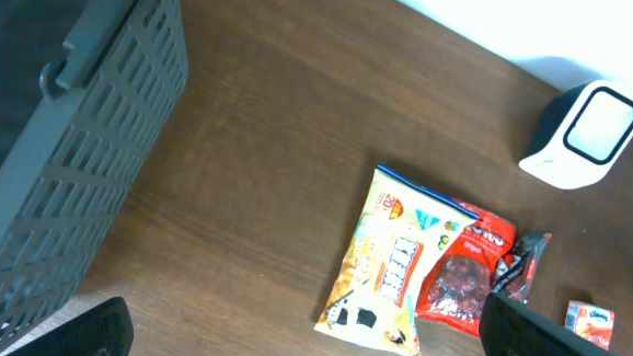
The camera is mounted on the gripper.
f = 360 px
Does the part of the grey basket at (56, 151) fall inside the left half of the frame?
Yes.

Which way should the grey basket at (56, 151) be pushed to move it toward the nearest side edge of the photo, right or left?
Left.

